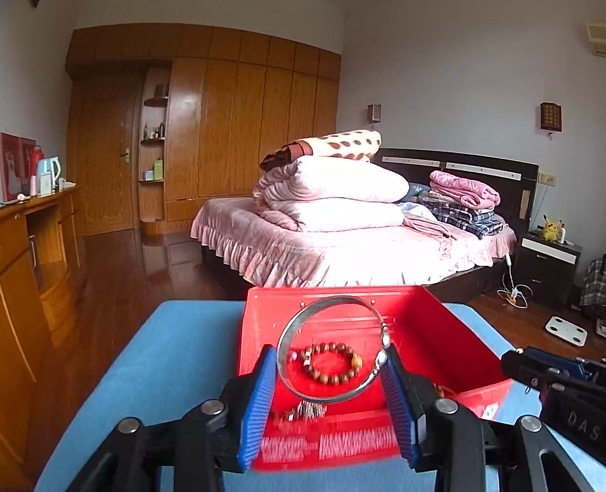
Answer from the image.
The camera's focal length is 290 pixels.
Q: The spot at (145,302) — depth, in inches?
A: It's about 62.4 inches away.
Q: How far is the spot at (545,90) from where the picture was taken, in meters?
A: Somewhere near 1.567 meters.
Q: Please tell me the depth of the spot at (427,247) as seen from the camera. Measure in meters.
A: It's roughly 1.248 meters from the lens.
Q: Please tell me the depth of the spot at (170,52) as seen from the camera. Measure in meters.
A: Roughly 2.543 meters.
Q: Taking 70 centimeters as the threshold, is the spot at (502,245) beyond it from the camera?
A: yes
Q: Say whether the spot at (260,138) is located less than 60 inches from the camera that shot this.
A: no
